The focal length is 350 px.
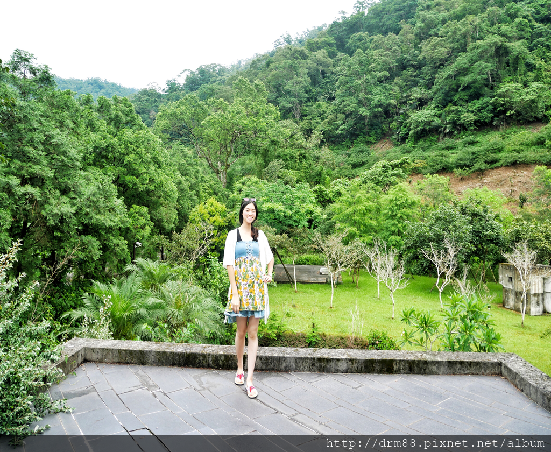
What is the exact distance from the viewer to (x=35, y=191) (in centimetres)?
901

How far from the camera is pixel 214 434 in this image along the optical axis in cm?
242

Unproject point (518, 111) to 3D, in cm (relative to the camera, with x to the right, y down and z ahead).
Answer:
(2314, -1094, 3378)

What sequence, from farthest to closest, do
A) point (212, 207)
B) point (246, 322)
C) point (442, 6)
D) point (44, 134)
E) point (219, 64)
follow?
point (219, 64) > point (442, 6) > point (212, 207) > point (44, 134) > point (246, 322)

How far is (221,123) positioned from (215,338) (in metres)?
21.7

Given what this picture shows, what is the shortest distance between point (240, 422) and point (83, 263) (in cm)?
1168

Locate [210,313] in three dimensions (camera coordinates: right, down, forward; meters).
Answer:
(-1.47, 2.00, 8.05)

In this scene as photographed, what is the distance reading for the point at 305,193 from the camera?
860 inches

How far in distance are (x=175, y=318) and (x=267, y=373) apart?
509 cm

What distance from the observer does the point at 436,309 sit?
16094 mm

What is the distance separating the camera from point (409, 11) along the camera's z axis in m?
59.1

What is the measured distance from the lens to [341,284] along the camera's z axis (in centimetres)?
2119

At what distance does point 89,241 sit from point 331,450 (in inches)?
405

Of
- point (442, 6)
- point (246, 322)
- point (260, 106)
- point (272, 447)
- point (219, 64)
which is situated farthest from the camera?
point (219, 64)

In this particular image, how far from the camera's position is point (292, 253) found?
20328mm

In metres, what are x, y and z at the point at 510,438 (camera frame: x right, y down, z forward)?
(1.66, 1.50, 2.51)

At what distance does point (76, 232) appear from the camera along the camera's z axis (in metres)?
10.7

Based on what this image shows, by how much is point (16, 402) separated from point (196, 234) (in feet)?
48.3

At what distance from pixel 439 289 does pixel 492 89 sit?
30132 mm

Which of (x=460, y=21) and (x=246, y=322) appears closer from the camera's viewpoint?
(x=246, y=322)

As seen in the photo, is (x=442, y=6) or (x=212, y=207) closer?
(x=212, y=207)

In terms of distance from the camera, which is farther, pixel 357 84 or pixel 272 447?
pixel 357 84

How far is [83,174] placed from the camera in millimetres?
10922
